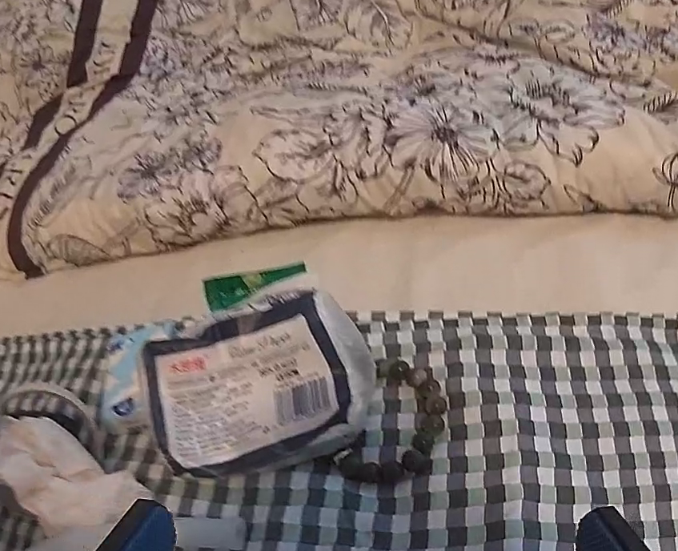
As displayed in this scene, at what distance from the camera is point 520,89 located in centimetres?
41.1

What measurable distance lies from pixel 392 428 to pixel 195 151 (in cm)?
31.4

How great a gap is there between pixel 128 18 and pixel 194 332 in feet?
2.185

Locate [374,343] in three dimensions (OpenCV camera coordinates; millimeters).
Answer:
(22, 43, 307)

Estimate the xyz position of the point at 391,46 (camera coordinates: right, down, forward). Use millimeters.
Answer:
(60, -292, 575)

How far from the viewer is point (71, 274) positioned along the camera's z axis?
470 millimetres

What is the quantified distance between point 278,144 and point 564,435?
0.311 metres

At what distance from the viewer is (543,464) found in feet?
0.724

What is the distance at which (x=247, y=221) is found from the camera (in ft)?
1.386

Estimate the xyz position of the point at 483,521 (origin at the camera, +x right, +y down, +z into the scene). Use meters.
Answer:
(0.067, 0.114, 0.203)

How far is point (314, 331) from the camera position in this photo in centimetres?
25.3

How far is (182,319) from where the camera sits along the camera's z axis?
364 mm

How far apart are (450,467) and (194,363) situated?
0.149 meters

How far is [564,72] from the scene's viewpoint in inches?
15.90

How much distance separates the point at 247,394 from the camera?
0.862 feet

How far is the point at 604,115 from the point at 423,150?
158 millimetres

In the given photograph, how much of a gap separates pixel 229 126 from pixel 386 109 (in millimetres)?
151

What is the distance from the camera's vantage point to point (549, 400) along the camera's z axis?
252 millimetres

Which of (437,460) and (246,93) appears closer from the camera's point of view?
(437,460)

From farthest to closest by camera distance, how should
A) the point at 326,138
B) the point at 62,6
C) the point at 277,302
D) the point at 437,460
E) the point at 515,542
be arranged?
the point at 62,6 → the point at 326,138 → the point at 277,302 → the point at 437,460 → the point at 515,542

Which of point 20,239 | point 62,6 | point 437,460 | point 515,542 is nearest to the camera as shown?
point 515,542

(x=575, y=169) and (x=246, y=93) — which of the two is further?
(x=246, y=93)

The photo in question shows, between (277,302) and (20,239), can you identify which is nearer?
(277,302)
